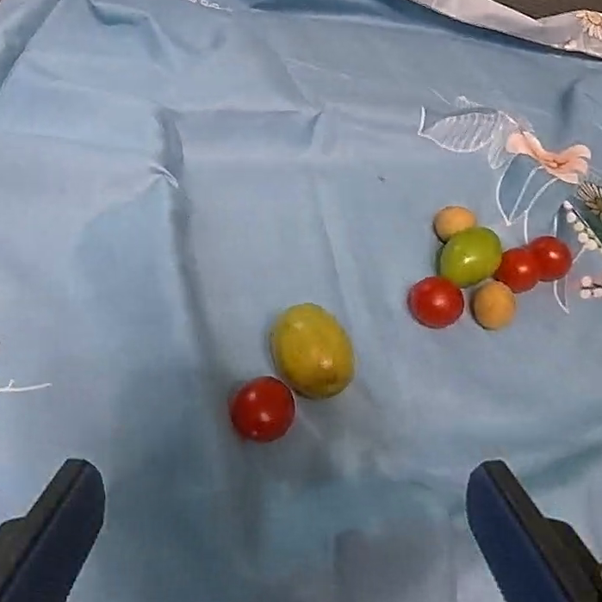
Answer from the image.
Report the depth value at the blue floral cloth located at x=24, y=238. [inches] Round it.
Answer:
~10in
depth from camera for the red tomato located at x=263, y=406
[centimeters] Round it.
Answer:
~21cm
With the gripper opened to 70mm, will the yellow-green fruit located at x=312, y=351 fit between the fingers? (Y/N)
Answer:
Y
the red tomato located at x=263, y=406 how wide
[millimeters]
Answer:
~27mm
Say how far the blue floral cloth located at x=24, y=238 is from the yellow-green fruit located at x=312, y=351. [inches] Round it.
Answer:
~7in
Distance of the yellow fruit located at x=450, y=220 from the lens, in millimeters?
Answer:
~318mm
